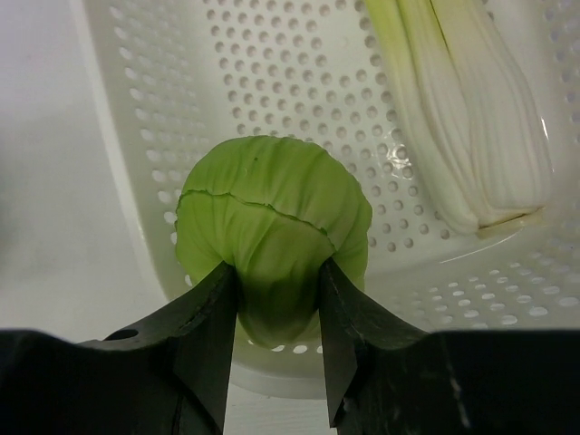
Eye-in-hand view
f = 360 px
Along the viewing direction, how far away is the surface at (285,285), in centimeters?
Approx. 13.1 cm

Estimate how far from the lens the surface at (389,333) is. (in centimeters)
Approx. 7.3 cm

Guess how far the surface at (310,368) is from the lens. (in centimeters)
Approx. 15.1 cm

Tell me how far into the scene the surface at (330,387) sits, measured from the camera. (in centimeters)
Approx. 10.3 cm

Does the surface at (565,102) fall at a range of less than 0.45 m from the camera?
Yep

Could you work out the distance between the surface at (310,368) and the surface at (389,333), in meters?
Approx. 0.088 m

